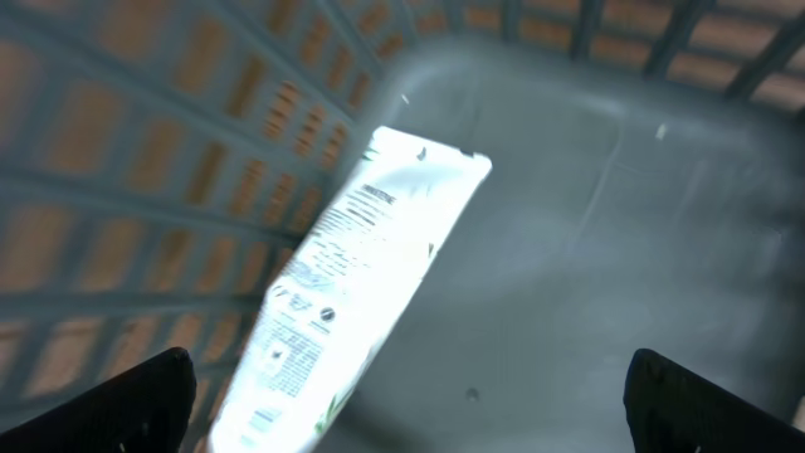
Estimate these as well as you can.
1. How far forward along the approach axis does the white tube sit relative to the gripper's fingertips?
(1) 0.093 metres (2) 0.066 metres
(1)
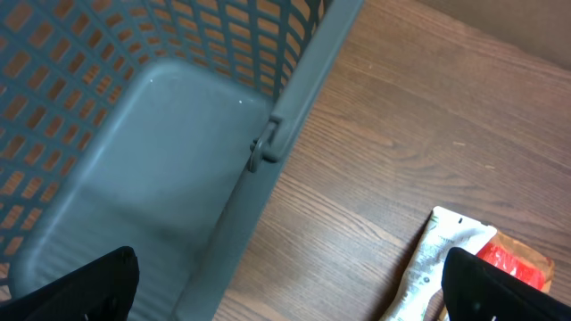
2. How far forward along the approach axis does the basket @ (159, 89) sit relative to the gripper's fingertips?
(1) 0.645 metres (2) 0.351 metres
(2)
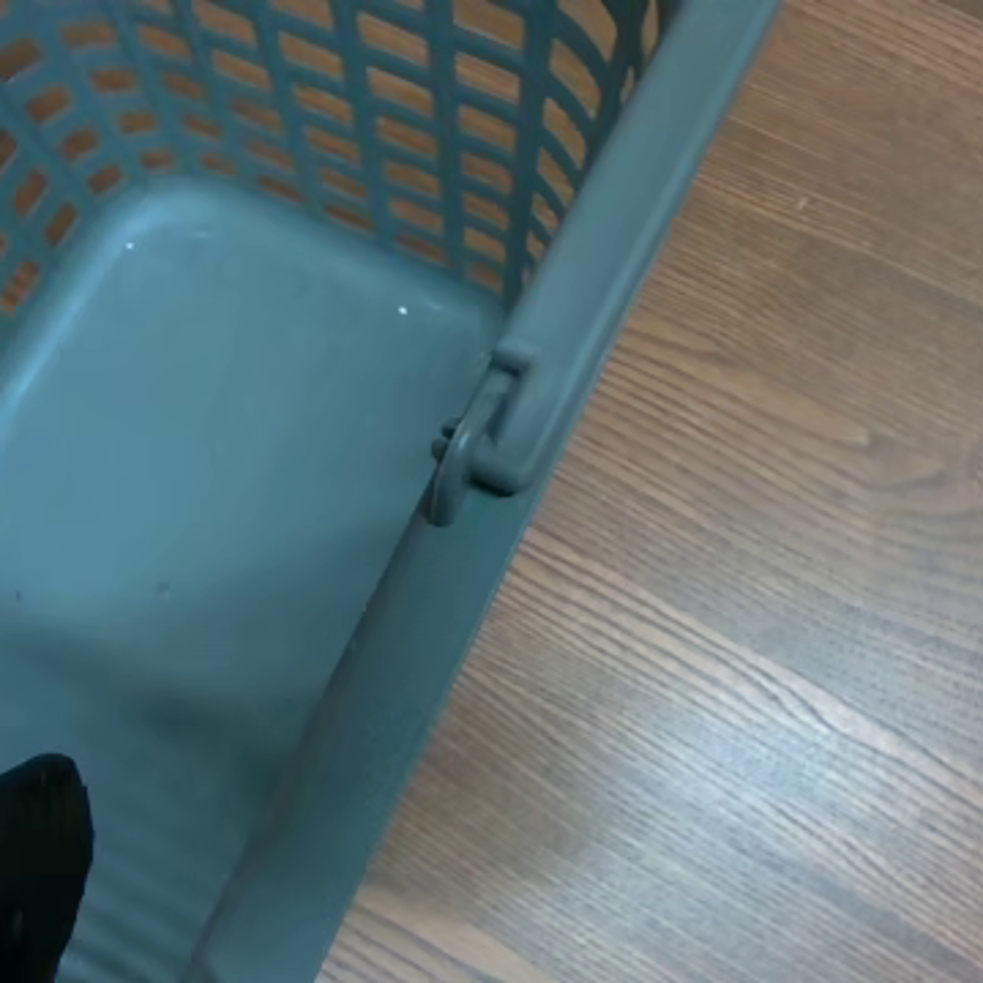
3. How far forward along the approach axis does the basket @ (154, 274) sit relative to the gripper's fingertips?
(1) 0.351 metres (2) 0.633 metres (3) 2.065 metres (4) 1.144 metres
(1)
